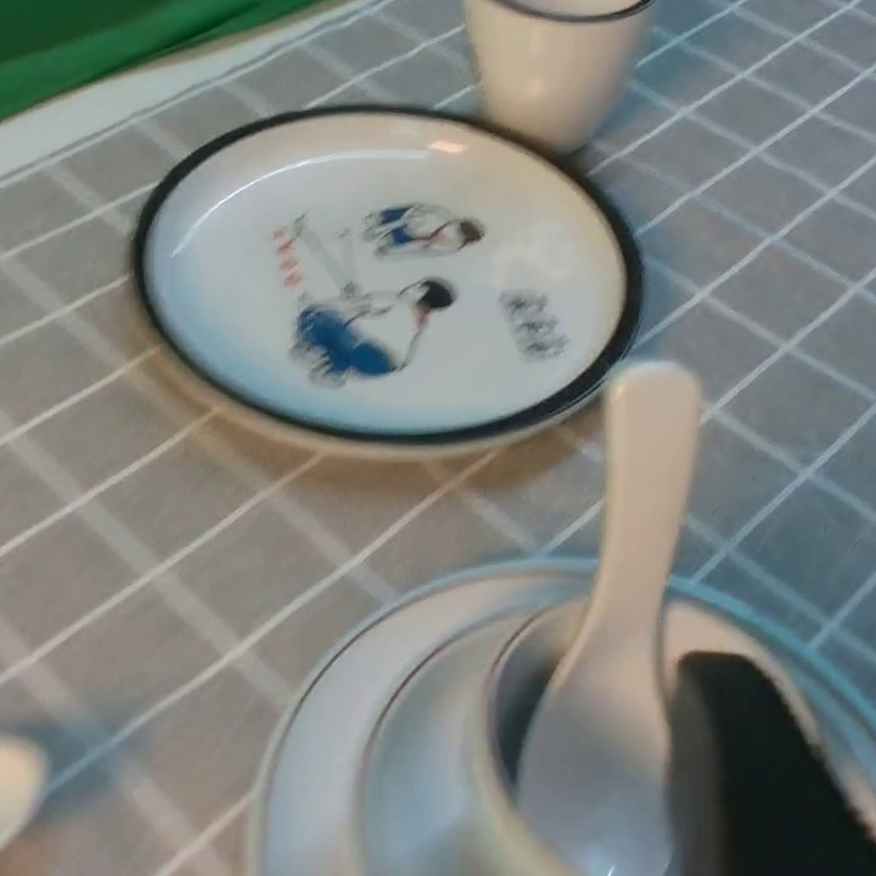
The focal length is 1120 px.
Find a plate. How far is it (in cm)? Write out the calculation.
Pixel: (393, 276)
Edge pixels: (134, 280), (641, 280)
Span in the image = 641 - 134 = 507 px
Physical span ≈ 18.9 cm
Distance = focal length * physical span / span in the image = 1120 * 18.9 / 507 = 41.8 cm
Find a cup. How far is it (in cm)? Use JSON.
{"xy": [558, 36], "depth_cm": 43.4}
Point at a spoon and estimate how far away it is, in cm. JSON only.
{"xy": [597, 742], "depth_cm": 25.1}
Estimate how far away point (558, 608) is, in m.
0.252
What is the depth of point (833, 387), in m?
0.424
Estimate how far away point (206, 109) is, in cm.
51.2
